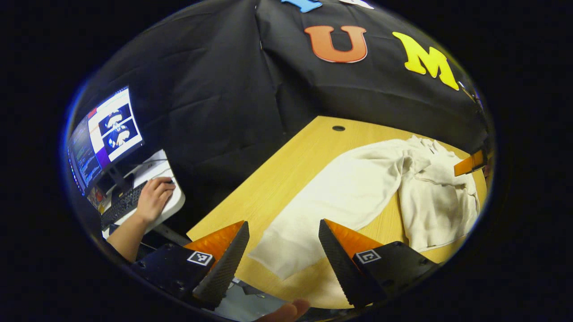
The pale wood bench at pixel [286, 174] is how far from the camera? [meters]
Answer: 0.326 m
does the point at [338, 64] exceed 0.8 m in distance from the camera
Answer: no
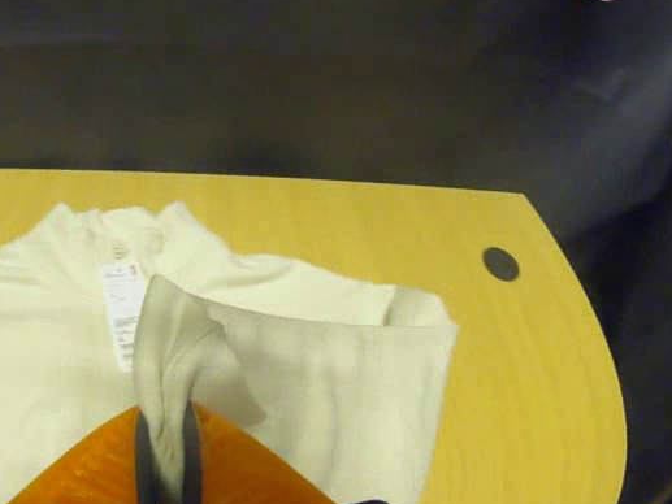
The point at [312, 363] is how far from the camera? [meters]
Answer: 0.216 m
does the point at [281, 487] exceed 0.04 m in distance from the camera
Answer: yes
